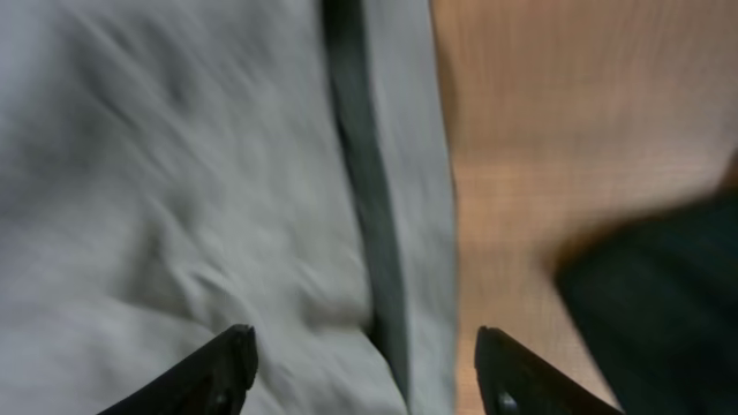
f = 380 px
front-most of the spot at pixel (428,102), the grey hem @ (173,173):
the spot at pixel (428,102)
farther one between the spot at pixel (208,395) and the spot at pixel (121,134):
the spot at pixel (121,134)
the spot at pixel (287,150) z-depth:
15.4 centimeters
the spot at pixel (20,138) distance from viewpoint:
17.8 centimeters
